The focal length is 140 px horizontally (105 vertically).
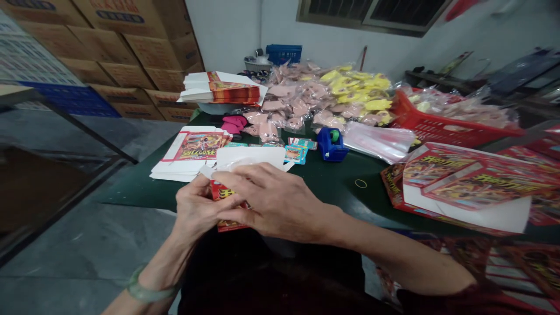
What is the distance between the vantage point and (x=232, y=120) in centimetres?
49.8

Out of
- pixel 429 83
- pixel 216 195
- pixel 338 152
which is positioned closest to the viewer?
pixel 216 195

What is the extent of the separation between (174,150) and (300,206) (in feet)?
1.277

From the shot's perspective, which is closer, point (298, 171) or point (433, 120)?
point (298, 171)

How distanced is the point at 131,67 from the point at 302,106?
149.7 centimetres

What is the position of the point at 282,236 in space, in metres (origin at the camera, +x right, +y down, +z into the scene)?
(0.006, 0.095, 0.126)

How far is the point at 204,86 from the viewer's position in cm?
47.2

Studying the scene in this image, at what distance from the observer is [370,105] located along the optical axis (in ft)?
2.145

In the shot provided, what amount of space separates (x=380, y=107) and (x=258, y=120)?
583 millimetres

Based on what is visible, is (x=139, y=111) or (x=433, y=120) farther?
(x=139, y=111)

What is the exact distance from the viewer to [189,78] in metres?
0.563

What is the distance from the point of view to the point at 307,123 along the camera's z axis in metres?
0.611

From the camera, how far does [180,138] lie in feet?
1.334

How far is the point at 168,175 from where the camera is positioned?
1.062 ft

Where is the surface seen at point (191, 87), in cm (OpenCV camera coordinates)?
(-28.5, -31.6, 46.6)

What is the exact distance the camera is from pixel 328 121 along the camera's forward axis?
22.44 inches

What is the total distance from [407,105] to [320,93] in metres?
0.334

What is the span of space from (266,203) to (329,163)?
0.370 metres

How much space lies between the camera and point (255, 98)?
1.609 feet

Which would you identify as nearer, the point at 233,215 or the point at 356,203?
the point at 233,215

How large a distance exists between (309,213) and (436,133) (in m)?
0.717

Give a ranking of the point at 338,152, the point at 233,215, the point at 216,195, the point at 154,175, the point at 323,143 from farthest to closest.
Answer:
the point at 323,143
the point at 338,152
the point at 154,175
the point at 216,195
the point at 233,215

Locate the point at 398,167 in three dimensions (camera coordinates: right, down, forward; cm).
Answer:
(29.7, 3.0, 33.5)
